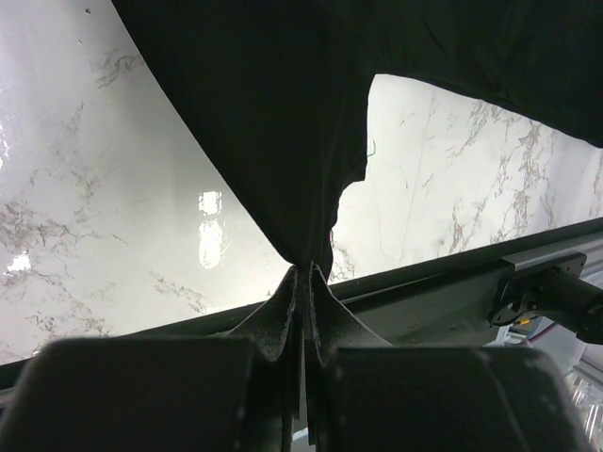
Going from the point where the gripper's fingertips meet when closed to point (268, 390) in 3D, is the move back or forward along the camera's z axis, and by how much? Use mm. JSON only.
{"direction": "back", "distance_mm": 102}

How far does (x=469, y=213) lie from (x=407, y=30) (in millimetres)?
184

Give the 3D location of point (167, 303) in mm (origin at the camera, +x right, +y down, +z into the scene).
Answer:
(-85, 47, 225)

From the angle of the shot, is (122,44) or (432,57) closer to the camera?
(122,44)

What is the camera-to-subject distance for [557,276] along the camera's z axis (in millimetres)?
462

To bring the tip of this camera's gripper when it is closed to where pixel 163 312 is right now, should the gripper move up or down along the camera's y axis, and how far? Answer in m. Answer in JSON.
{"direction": "down", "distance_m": 0.033}

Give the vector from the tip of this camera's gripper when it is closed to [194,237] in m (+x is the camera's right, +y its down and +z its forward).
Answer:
(-0.065, -0.013, 0.069)

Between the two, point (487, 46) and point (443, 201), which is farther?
point (443, 201)

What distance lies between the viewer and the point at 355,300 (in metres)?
0.319

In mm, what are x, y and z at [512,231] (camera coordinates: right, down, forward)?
(227, 4, 406)

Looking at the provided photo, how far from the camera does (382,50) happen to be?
0.234 metres

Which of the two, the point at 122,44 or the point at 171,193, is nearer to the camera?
the point at 122,44

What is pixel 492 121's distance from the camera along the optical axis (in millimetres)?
317

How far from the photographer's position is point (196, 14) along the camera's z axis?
17.2 cm

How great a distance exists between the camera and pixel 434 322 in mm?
389

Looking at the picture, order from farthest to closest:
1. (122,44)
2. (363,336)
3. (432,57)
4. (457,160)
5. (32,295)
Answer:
(457,160) > (432,57) > (32,295) > (122,44) > (363,336)

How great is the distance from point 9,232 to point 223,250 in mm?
107

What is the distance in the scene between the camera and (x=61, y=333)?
20.0cm

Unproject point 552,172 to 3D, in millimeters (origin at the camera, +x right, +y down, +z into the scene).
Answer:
(271, -61, 404)

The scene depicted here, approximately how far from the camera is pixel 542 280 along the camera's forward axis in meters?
0.465

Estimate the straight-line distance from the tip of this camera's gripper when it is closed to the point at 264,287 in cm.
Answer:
11.6

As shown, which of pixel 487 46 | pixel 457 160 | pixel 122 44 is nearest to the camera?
pixel 122 44

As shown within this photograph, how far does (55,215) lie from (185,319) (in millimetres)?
98

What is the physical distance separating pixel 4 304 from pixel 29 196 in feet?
0.190

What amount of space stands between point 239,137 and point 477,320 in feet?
1.220

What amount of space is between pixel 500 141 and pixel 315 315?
0.313 metres

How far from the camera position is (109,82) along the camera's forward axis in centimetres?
16.7
